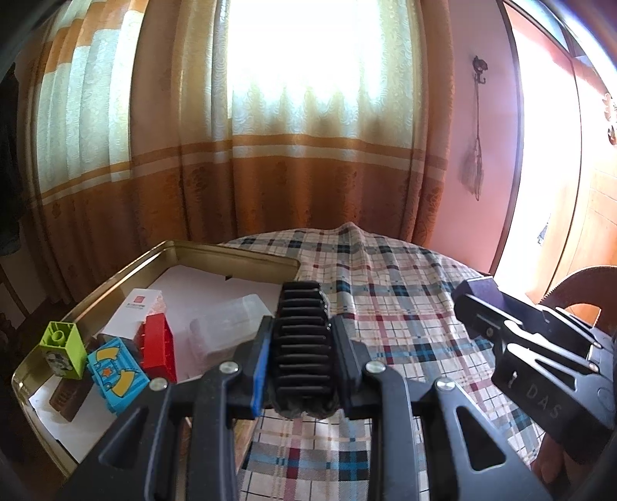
> Tell me the distance from the viewpoint to the spot at (369, 249). Roughly is fine.
About 39 cm from the camera.
> Report the depth value at the spot at (409, 121). Roughly is fine.
About 50 cm from the camera.
> Is the spot at (275, 331) nearer to the camera than the spot at (358, 187), or the other way round?
the spot at (275, 331)
> For the spot at (259, 141) and the spot at (349, 457), whose distance to the camera is larger?
The spot at (259, 141) is further away.
> depth from camera for the spot at (287, 313)
Roughly is fine.
Its depth is about 11 cm.
> What's the 3D distance the spot at (349, 457) to the spot at (409, 121)? Roughly is fine.
My estimate is 69 cm.
